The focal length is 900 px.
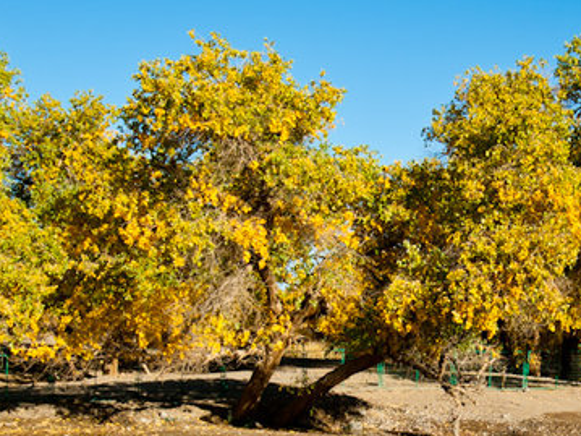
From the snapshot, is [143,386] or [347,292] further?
[143,386]

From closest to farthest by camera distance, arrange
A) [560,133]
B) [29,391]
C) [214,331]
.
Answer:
1. [214,331]
2. [560,133]
3. [29,391]

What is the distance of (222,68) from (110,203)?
11.5 feet

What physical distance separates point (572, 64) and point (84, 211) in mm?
15611

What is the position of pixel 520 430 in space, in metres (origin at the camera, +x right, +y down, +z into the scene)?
(5.94, 5.49, 22.43)

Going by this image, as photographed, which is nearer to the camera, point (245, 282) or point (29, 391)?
point (245, 282)

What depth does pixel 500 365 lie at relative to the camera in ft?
116

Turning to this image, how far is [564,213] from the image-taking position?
63.2ft

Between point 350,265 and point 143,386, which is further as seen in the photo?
point 143,386

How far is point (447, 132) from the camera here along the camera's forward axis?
23.1 meters

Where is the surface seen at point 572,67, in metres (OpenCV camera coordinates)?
(8.72, -4.69, 27.44)

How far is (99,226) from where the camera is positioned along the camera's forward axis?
20.3 metres

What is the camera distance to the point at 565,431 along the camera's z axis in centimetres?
2221

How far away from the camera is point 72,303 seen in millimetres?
20324

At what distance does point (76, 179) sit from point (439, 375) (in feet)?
34.0

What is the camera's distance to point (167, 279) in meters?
18.7

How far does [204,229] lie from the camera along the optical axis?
58.3ft

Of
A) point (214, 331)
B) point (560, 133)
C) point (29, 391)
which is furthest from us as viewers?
point (29, 391)

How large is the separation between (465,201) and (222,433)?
7.72 m

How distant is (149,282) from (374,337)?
192 inches

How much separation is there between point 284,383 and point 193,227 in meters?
13.3

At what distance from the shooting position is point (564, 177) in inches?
769

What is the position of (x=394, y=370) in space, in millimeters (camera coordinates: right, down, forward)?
(3982, 5867, 34179)
